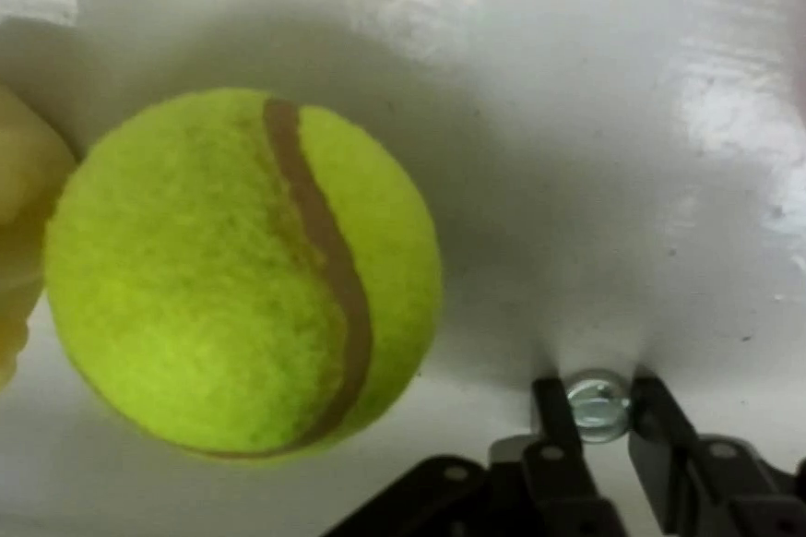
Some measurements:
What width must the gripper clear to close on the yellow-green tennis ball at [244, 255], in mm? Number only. 58
